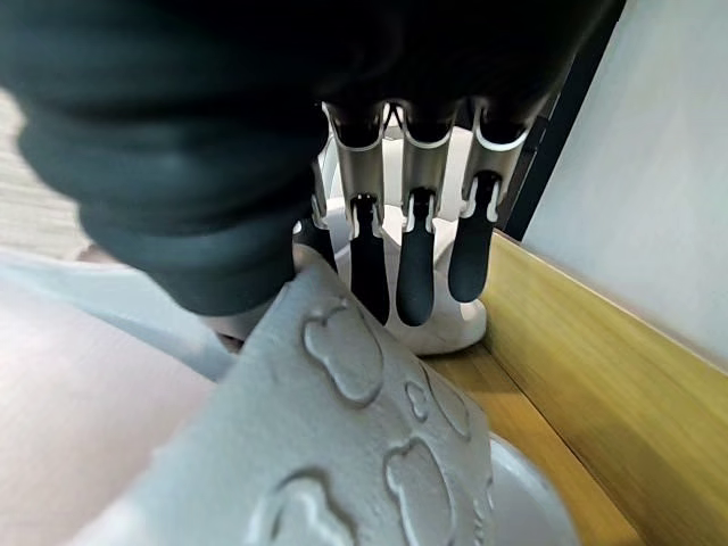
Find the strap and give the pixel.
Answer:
(365, 456)

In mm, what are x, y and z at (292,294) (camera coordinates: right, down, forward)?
(-12, 0, 81)

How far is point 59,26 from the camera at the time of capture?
0.040m

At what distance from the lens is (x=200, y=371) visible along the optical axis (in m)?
0.185

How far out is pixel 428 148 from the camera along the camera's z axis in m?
0.118

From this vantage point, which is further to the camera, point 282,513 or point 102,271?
point 102,271

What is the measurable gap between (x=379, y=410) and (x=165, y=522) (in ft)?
0.153

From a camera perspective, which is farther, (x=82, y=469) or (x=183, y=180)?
(x=82, y=469)

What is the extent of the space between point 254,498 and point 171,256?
0.150ft

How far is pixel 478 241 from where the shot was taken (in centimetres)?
12.6

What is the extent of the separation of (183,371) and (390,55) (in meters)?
0.169

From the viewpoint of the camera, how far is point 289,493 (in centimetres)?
6.5

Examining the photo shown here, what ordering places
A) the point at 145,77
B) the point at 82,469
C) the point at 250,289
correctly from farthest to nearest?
the point at 82,469
the point at 250,289
the point at 145,77

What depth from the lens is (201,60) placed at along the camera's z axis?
0.045 metres

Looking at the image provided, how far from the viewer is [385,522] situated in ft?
0.225

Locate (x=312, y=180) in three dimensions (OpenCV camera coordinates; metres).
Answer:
(-0.007, -0.024, 0.076)

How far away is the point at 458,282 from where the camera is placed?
0.131 m

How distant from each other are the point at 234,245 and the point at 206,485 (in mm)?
41
